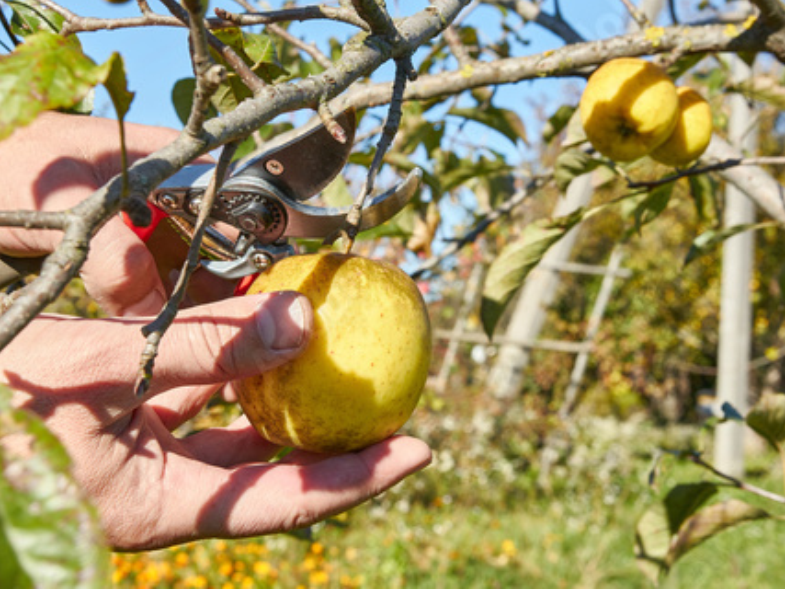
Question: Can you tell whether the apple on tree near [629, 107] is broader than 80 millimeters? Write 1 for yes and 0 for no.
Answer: 0

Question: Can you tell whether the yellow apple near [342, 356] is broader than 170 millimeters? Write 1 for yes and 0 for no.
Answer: 0

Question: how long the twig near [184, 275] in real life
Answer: roughly 87 millimeters

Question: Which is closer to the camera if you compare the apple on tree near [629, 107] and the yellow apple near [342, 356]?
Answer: the yellow apple

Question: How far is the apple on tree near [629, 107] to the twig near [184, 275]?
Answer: roughly 311 millimeters

